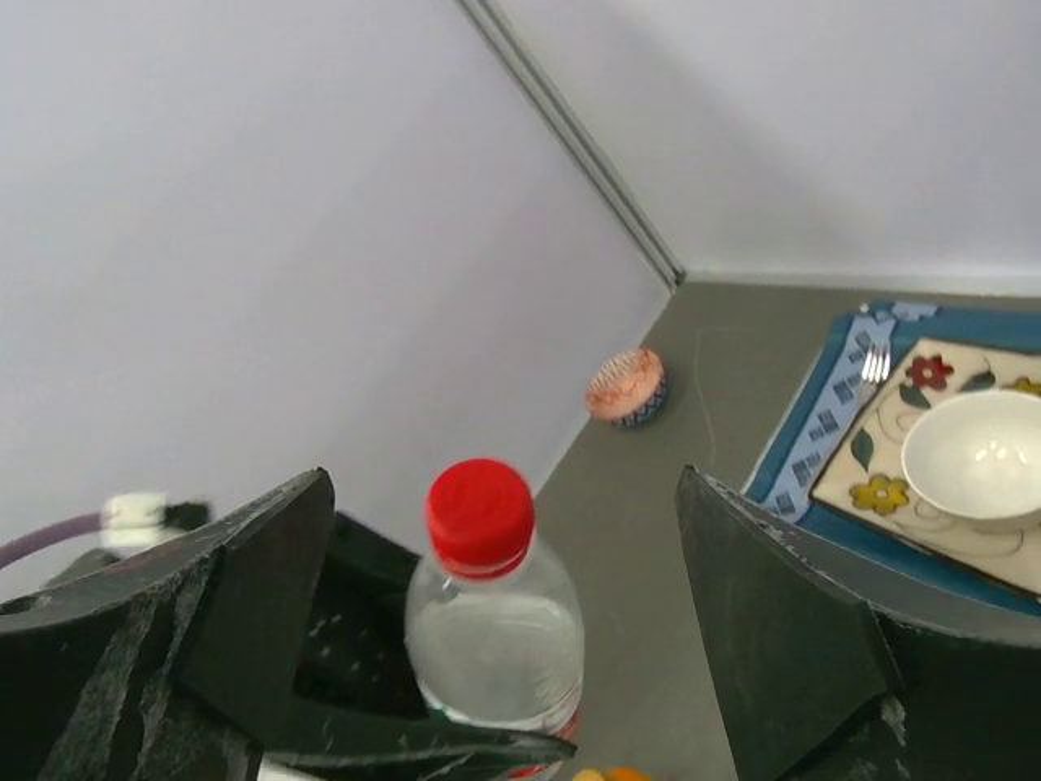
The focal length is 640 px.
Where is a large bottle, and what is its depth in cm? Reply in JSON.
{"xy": [493, 617], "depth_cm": 22.4}
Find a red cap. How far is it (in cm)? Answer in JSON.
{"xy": [479, 503], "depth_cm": 18.1}
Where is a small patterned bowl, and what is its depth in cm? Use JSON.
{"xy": [627, 391], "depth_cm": 87.2}
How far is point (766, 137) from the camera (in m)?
0.714
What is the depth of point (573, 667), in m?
0.244
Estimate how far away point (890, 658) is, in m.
0.066
